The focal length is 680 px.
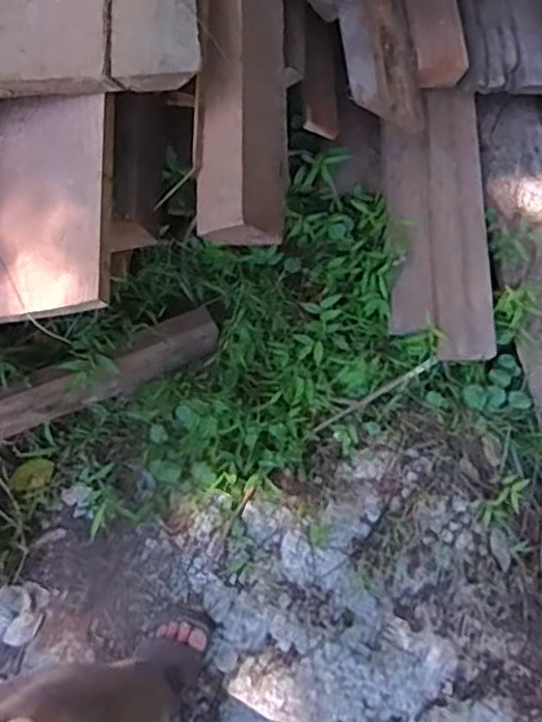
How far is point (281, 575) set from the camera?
1.297 metres

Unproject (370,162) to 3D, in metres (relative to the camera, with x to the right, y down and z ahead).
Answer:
(0.214, -0.430, 1.434)

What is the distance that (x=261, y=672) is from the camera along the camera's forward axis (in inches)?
49.56

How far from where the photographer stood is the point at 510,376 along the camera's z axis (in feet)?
4.516

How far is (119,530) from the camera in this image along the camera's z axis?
1.295 m

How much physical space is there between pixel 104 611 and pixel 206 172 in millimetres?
793

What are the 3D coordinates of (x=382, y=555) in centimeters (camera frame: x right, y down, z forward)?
(19.5, 33.8, 132.8)

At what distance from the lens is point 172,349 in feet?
4.418

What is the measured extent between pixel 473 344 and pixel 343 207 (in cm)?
38.6

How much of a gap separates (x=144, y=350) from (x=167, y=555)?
1.214ft

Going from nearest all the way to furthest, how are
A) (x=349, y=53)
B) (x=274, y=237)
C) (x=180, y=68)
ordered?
(x=180, y=68) < (x=274, y=237) < (x=349, y=53)

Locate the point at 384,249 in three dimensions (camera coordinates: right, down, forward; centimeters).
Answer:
(22.9, -23.1, 138.5)

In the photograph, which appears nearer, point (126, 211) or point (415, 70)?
point (126, 211)

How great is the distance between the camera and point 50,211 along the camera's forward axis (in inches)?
35.37

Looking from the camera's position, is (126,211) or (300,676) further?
(300,676)

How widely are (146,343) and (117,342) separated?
0.198 ft

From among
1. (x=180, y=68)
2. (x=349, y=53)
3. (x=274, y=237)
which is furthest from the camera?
(x=349, y=53)

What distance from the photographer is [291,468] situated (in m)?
1.347

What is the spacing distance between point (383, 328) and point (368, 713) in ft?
2.167

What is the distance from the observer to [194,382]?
135.4 cm

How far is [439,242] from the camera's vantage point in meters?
1.378

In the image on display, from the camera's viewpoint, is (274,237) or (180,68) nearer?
(180,68)

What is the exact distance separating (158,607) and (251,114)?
0.861m
